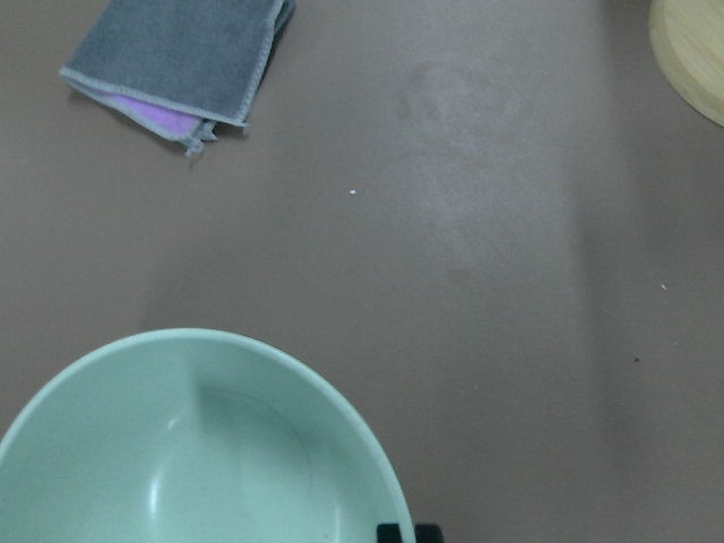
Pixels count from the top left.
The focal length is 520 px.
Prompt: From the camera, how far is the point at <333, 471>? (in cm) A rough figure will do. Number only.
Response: 21

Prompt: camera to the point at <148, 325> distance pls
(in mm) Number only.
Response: 312

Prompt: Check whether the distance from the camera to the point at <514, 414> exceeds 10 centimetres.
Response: Yes

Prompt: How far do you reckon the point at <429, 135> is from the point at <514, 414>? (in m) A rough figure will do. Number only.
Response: 0.17

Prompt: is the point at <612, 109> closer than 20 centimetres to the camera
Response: No

